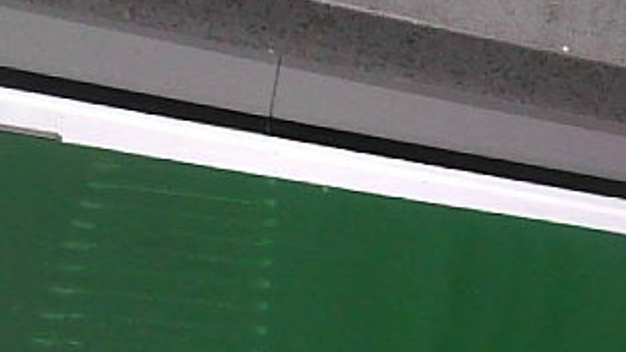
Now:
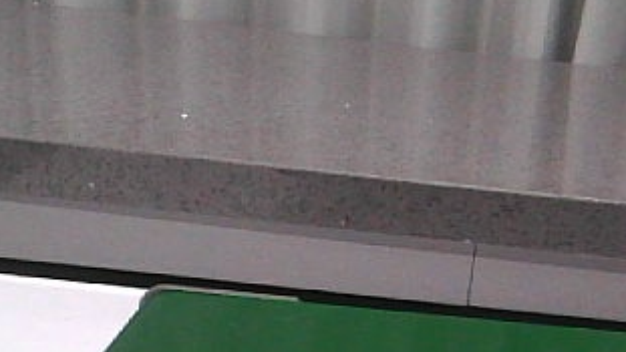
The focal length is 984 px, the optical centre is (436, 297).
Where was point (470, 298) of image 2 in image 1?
[266, 109]
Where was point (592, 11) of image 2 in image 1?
out of view
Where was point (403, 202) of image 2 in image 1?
out of view
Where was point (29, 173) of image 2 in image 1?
out of view
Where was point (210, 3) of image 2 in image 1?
out of view
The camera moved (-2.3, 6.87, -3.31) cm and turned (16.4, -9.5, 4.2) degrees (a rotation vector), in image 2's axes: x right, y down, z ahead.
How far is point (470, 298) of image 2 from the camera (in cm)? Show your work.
Match in image 1: (266, 109)
Lens distortion: small
Corrected for the turn = (266, 109) rotated by (-16.4, 9.5, -4.2) degrees = (430, 401)
Disparity in y = 401 − 298 = 103 px
Pixels from centre = 401 − 297 = 104 px
Depth = (focal length × move down − pixels from centre × move ahead) ÷ disparity = (984 × 6.87 − 104 × (-3.31)) ÷ 103 = (6760.08 − (-344.24)) ÷ 103 = 7104.32 ÷ 103 = 69.0 cm
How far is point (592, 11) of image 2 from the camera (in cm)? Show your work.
Match in image 1: out of view, so can't triangulate
Estimated depth ≈ 123.6 cm
